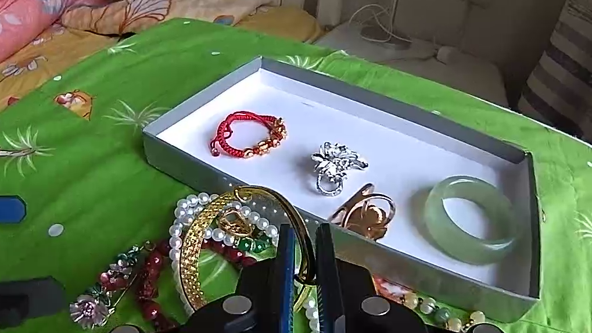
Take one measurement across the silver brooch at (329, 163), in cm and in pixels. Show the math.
True size ≈ 3.2 cm
Endpoints: (316, 150), (345, 179)
Apparent size = √((345 - 316)² + (179 - 150)²) = 41 px
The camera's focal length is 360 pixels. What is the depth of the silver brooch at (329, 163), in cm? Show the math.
Distance from the camera = focal length × true size / apparent size = 360 × 3.2 / 41 = 28.1 cm
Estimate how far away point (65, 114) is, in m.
0.31
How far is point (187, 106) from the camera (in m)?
0.29
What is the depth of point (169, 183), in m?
0.26
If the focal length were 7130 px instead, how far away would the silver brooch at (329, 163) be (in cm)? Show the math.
Distance from the camera = focal length × true size / apparent size = 7130 × 3.2 / 41 = 556.5 cm
